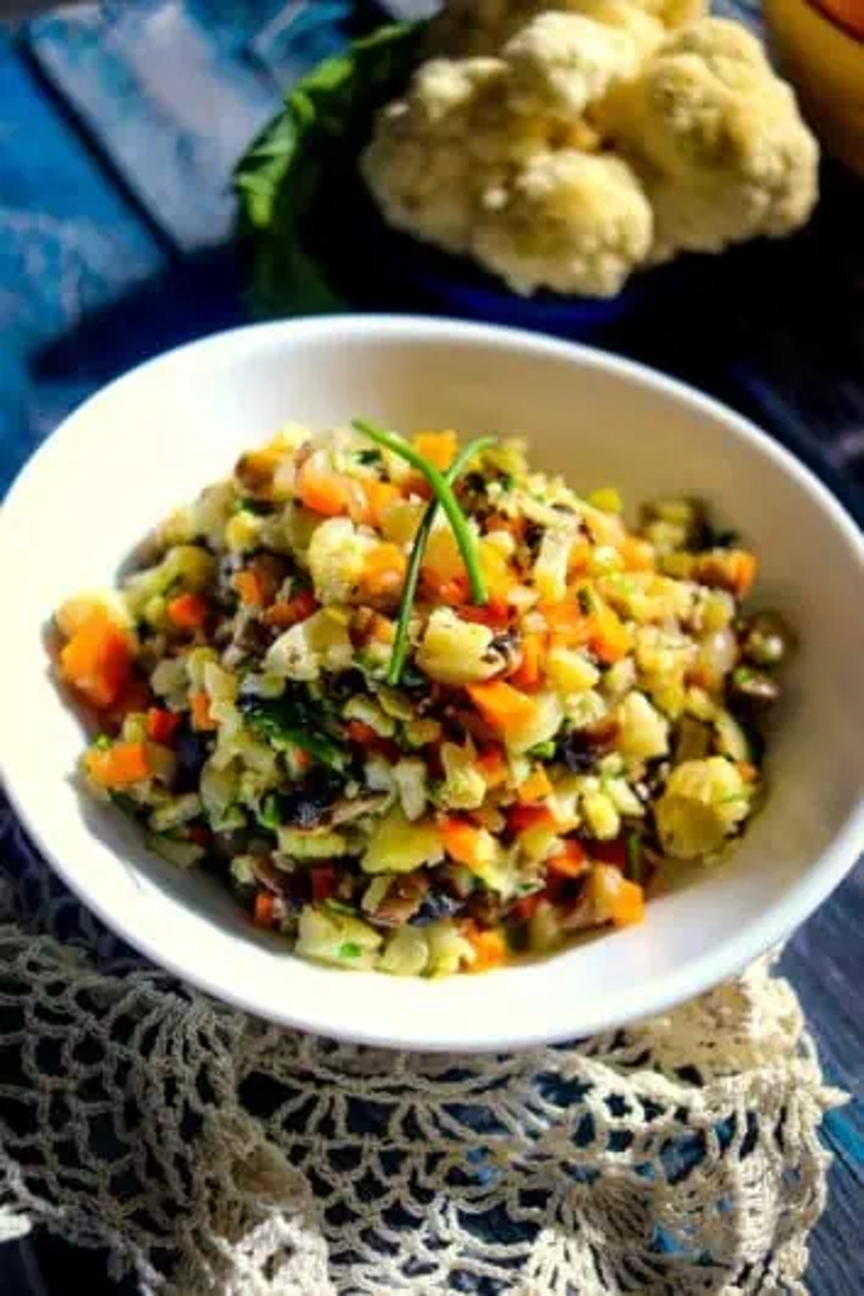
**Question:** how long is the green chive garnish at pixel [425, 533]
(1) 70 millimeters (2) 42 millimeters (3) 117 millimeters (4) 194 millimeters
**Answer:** (2)

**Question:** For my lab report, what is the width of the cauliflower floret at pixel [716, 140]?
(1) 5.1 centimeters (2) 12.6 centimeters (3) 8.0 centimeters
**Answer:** (1)

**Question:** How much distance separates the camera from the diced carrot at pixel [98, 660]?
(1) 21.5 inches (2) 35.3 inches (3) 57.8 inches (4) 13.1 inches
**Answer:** (1)

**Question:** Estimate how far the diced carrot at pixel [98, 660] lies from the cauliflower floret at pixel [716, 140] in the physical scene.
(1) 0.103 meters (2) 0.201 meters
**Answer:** (2)

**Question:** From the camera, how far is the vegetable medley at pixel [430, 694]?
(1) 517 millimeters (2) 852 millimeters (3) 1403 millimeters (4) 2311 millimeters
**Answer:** (1)

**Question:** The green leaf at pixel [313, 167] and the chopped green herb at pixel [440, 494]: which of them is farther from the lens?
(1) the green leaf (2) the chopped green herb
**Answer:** (1)

